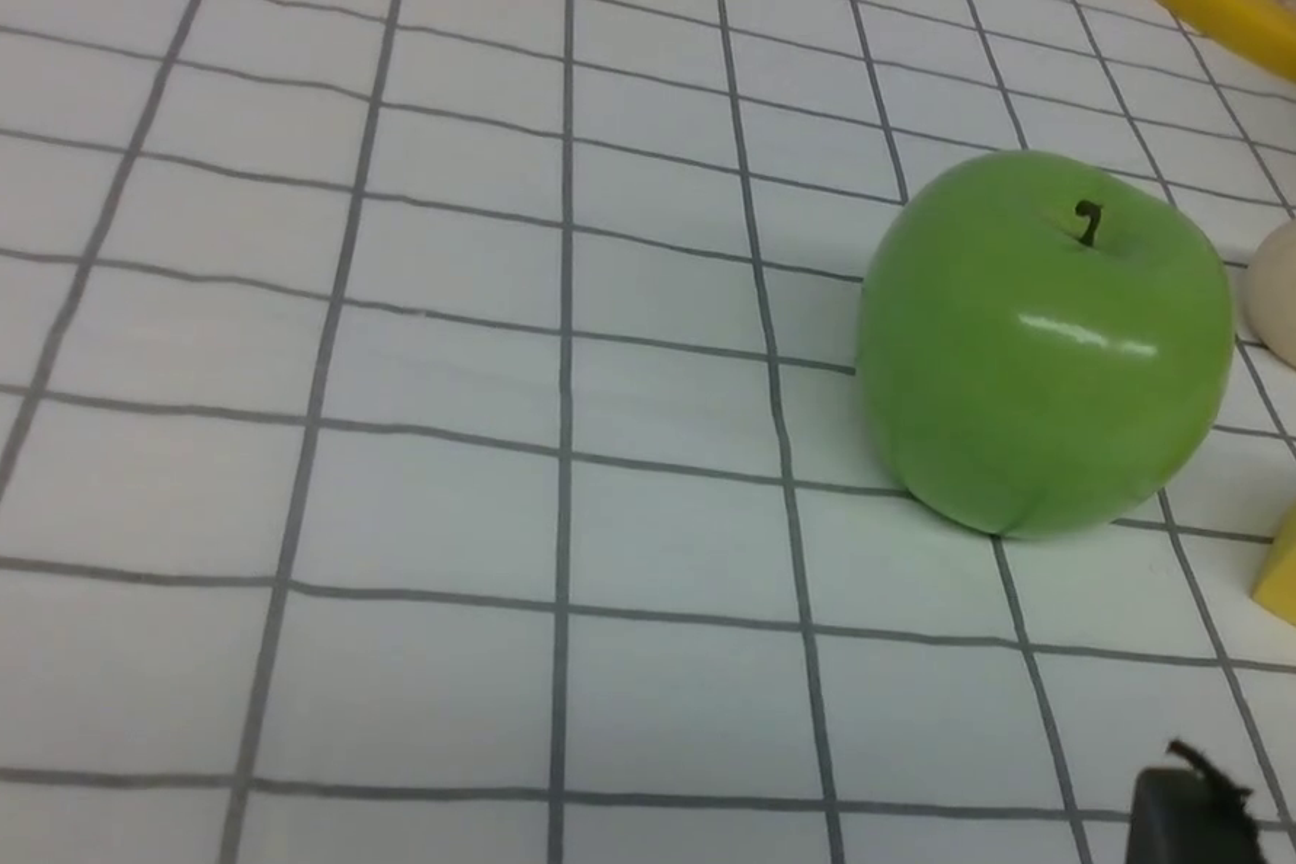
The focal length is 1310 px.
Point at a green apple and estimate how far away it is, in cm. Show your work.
Location: (1045, 333)
Endpoints: (972, 527), (1105, 173)
Size in the image = √((1105 − 972)² + (527 − 173)²) = 378 px
True size ≈ 7.8 cm
Depth = focal length × true size ÷ size in the image = 1310 × 7.8 ÷ 378 = 27.0 cm
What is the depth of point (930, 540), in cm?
28.5
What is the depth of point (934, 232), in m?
0.257
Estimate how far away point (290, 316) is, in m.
0.272
